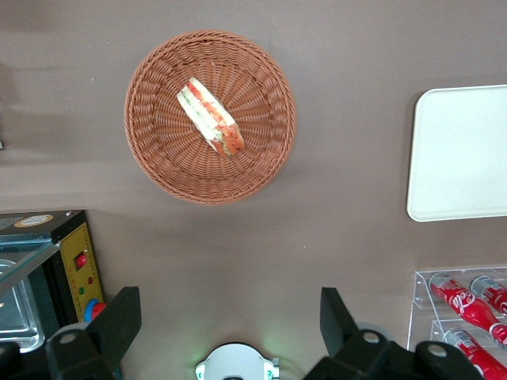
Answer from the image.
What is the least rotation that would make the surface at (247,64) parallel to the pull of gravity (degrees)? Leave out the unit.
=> 34
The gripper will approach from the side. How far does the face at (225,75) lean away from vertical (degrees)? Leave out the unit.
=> 88
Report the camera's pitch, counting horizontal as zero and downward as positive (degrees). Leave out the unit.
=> 74
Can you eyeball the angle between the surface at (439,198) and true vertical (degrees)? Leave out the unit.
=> 90
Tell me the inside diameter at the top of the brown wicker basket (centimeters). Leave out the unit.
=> 27
